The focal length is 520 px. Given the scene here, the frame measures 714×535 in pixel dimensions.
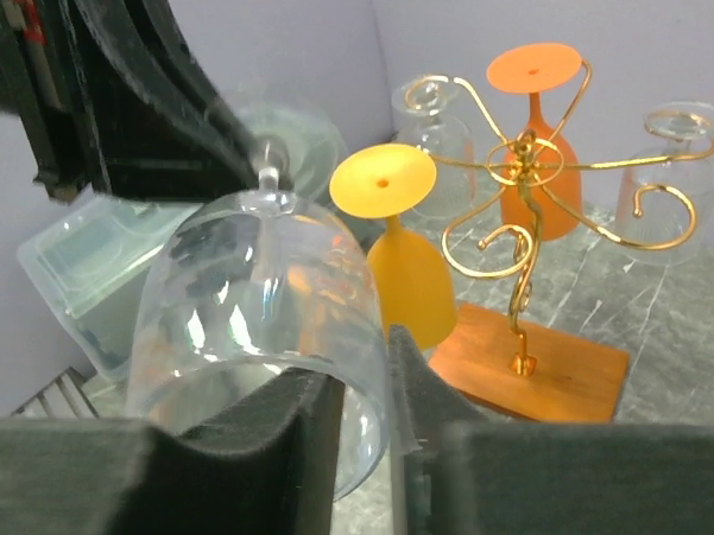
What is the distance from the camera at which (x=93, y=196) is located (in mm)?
691

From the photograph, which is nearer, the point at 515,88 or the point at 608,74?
the point at 515,88

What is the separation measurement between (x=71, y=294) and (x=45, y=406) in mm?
281

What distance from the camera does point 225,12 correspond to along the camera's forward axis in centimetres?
72.1

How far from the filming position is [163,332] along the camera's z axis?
141 millimetres

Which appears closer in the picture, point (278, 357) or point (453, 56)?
point (278, 357)

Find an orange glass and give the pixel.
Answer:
(557,188)

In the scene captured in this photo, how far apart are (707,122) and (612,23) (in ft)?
1.016

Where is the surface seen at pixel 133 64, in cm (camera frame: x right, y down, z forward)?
(-8.9, -8.1, 21.1)

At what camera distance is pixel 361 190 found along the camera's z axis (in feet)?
1.190

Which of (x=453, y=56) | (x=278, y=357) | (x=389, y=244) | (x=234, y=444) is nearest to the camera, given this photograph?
(x=234, y=444)

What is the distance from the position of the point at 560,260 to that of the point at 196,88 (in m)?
0.597

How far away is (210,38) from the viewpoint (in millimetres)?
723

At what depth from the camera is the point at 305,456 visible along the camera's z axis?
0.079 meters

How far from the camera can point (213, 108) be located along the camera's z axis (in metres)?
0.245

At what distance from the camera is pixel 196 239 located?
167 mm

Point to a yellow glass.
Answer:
(395, 225)

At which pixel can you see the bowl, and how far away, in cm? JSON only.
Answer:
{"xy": [252, 297], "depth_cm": 13.8}

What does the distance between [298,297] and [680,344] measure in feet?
1.980

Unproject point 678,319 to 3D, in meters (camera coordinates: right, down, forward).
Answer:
(0.394, 0.064, 0.606)
